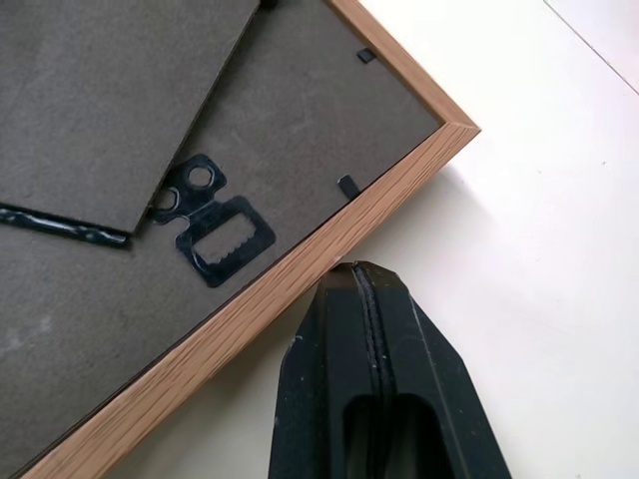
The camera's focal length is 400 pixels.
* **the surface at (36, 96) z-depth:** 0.09 m
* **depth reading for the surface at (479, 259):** 0.13 m
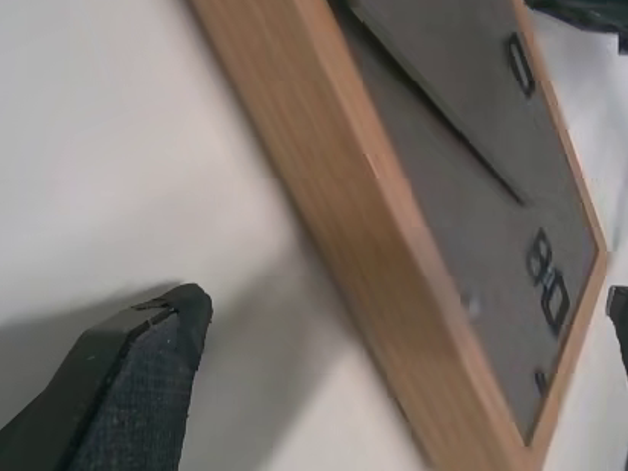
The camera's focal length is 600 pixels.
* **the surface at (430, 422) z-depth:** 0.13 m
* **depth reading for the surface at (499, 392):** 0.13 m
